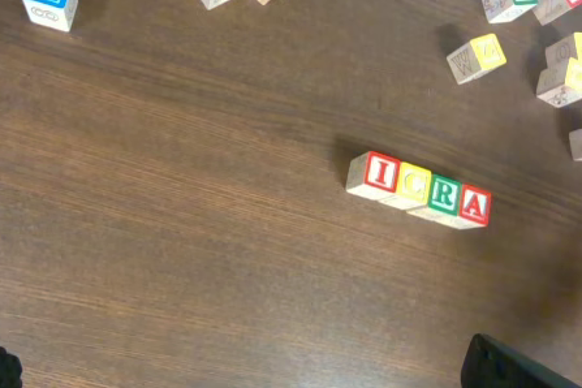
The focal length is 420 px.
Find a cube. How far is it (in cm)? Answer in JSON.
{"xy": [47, 8], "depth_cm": 30.5}
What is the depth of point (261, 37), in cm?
37.2
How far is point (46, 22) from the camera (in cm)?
32.4
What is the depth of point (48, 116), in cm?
32.1
